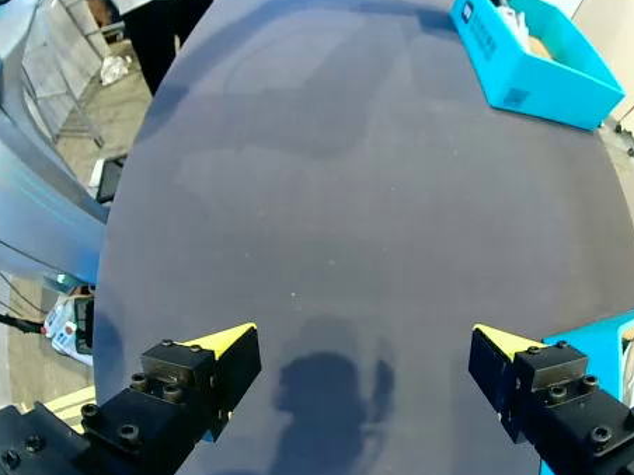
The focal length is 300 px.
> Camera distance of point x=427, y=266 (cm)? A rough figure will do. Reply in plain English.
Point x=427, y=266 sits about 35 cm away.
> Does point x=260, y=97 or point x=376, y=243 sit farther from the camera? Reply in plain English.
My answer is point x=260, y=97.
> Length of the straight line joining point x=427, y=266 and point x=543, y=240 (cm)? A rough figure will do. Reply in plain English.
Just about 20 cm.
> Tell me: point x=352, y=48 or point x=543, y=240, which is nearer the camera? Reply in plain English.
Point x=543, y=240 is closest.
